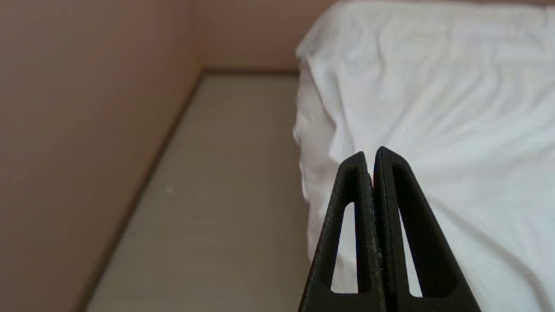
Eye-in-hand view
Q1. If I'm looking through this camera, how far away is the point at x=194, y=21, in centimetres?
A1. around 253.5 cm

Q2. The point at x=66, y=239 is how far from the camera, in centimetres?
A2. around 119.3 cm

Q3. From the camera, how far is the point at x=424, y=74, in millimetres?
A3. around 1095 mm

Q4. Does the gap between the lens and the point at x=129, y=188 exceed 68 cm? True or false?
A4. true

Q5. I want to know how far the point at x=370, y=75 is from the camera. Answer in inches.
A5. around 43.6 in

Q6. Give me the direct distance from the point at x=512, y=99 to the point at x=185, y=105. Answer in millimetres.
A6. around 1707 mm

